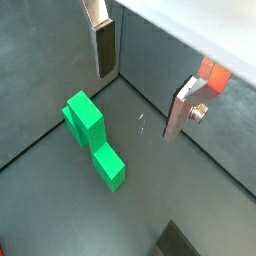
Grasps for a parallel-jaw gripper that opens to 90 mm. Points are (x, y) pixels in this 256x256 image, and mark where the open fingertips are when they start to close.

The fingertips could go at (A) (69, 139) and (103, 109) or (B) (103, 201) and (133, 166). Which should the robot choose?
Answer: A

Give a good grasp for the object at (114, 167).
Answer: [[70, 141], [103, 109]]

